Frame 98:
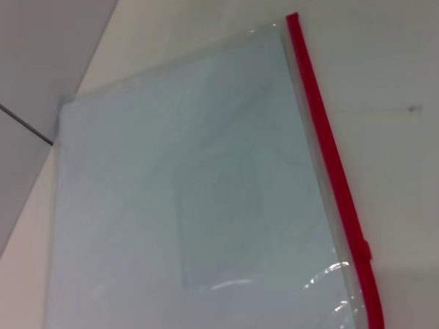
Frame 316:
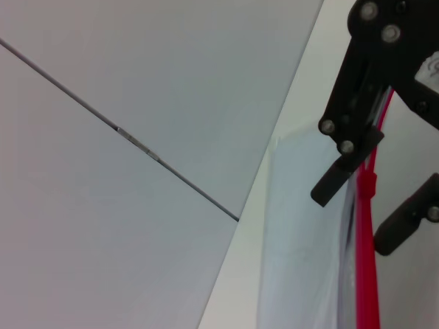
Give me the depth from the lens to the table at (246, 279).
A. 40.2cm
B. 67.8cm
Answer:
A
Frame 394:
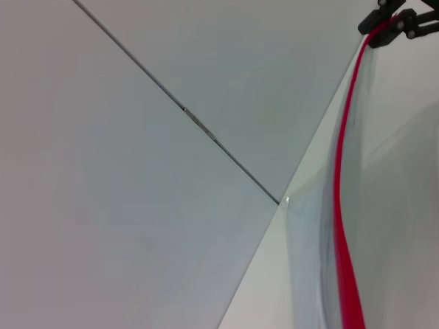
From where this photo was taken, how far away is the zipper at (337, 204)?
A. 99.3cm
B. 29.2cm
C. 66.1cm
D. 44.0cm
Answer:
D
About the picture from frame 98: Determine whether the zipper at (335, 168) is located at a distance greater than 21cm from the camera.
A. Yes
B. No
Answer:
A
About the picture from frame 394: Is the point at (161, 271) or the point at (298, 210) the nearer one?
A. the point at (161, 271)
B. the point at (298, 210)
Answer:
A
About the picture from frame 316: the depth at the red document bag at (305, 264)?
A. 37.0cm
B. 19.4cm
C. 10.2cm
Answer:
A
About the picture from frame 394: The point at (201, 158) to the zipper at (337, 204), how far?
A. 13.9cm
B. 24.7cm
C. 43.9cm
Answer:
A
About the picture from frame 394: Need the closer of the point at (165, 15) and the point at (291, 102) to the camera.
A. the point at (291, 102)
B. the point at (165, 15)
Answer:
B
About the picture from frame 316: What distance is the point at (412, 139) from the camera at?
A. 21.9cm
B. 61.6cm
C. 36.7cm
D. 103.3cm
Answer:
C
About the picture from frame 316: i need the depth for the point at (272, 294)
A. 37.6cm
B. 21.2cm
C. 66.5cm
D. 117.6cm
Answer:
A
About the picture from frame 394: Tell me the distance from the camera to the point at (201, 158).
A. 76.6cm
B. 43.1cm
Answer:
B
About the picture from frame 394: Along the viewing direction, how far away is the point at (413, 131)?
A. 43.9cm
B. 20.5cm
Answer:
A
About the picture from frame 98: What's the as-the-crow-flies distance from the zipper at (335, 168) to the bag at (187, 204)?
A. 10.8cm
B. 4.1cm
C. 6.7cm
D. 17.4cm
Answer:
A
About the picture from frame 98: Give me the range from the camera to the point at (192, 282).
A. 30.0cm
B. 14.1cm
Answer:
A
